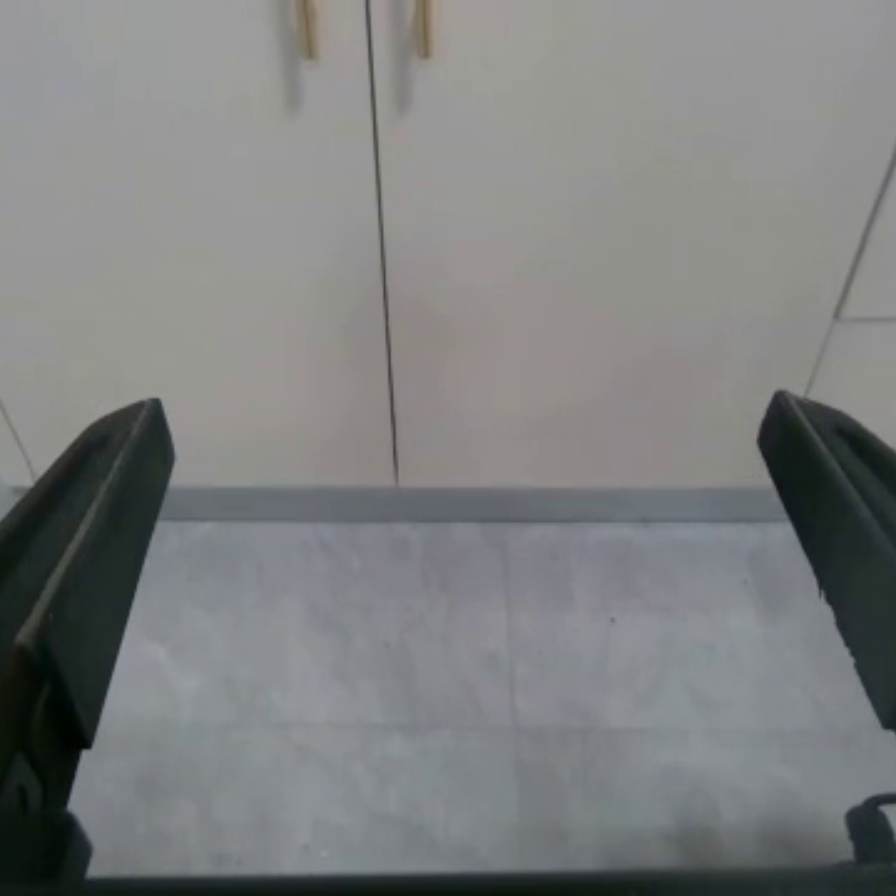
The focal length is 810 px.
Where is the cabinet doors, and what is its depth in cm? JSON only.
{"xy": [613, 225], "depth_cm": 71.0}
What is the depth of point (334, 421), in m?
0.88
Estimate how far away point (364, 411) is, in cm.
87.1
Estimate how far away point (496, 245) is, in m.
0.73
